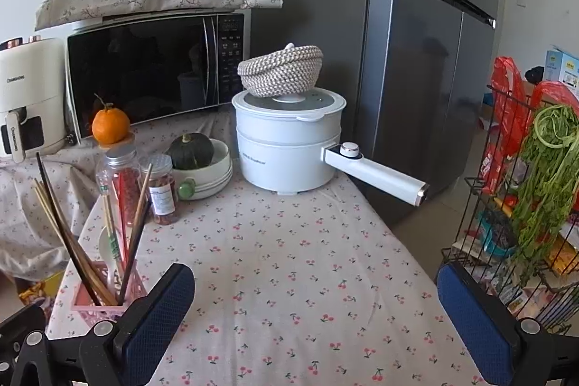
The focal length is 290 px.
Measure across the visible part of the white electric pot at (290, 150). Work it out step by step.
True size ≈ 19.8 cm
Edges: (326, 182), (334, 92)
Apparent size = √((334 − 326)² + (182 − 92)²) = 90 px
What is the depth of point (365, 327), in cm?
34.5
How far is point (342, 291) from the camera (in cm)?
40.1
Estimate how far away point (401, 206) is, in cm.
98.5
